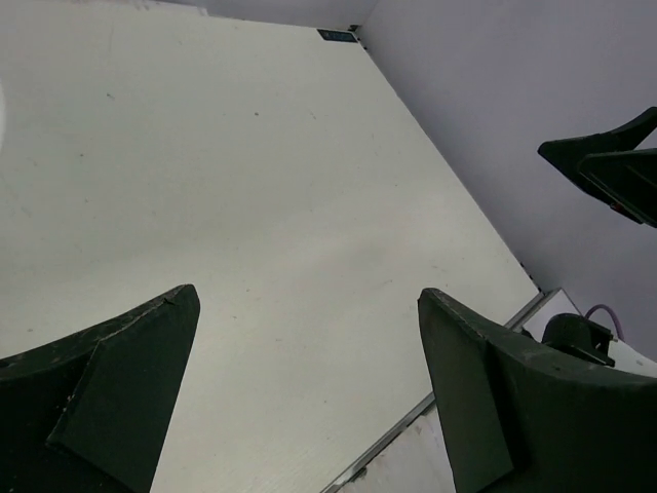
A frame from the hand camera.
From where the camera is, is the spot at pixel (469,82) the more distant one compared to the spot at pixel (563,357)?
A) Yes B) No
A)
The spot at pixel (301,173) — depth?
A) 0.61 meters B) 0.08 meters C) 0.16 meters D) 0.31 meters
A)
So how far away from us is the spot at pixel (24,440) in this picture?
A) 0.13 meters B) 0.06 meters
B)
depth check: the spot at pixel (648,218) beyond the spot at pixel (102,334)?
A) Yes B) No
A)
